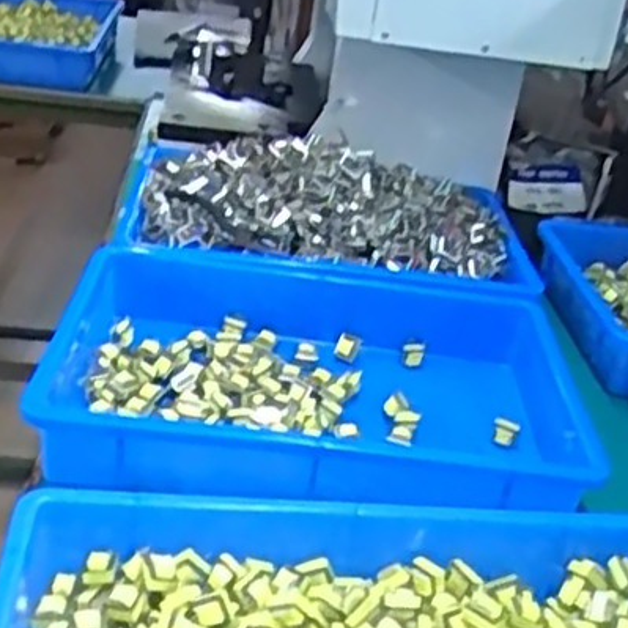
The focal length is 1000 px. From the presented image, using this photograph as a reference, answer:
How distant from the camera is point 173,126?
1.02 m

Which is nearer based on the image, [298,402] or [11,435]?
[298,402]

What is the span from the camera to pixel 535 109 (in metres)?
1.25

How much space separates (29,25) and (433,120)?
70.5 centimetres

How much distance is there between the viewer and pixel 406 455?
0.61 metres

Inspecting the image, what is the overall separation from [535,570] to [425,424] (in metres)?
0.18

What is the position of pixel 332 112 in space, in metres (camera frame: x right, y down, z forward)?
(0.019, -0.205, 1.011)

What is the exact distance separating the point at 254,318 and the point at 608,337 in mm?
293

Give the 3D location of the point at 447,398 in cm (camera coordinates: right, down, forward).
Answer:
(10.4, 6.6, 77.4)

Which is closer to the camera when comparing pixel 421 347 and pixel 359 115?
pixel 421 347

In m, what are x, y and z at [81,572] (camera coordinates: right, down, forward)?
(-0.124, 0.138, 0.540)

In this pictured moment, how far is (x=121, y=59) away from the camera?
158.8cm

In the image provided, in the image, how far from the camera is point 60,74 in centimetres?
138.1

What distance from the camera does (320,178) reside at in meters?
0.87

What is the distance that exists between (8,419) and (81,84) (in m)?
0.88

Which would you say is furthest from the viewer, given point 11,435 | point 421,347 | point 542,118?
point 11,435

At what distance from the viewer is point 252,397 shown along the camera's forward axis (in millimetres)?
722

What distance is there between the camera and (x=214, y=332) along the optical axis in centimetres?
80.2

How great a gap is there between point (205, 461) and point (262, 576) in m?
0.10

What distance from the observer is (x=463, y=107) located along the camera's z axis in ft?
3.53

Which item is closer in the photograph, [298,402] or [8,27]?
[298,402]

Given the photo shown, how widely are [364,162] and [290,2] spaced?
579 millimetres

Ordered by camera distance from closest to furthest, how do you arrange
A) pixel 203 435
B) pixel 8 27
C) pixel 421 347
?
1. pixel 203 435
2. pixel 421 347
3. pixel 8 27
